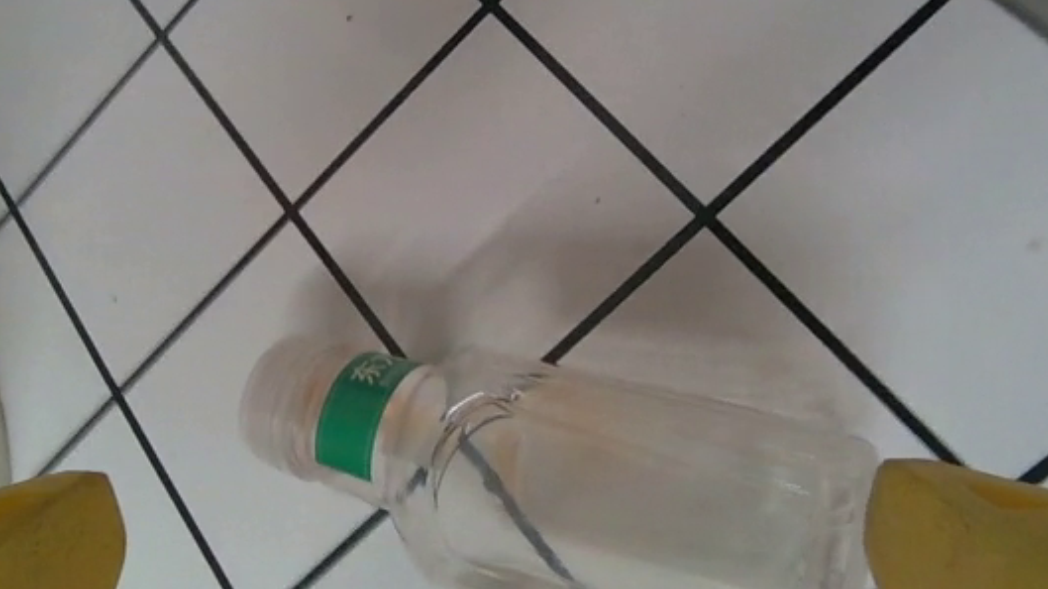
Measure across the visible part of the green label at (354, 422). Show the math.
Physical span ≈ 3.2 cm
Edges: (336, 468), (382, 356)
Apparent span = √((382 − 336)² + (468 − 356)²) = 121 px
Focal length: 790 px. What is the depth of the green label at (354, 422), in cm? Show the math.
Distance from the camera = focal length × physical span / apparent span = 790 × 3.2 / 121 = 20.9 cm
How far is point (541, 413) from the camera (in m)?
0.177
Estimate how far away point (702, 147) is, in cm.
22.8
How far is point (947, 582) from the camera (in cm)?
7.8
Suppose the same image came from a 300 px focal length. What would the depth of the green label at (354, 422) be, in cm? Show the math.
Distance from the camera = focal length × physical span / apparent span = 300 × 3.2 / 121 = 7.9 cm
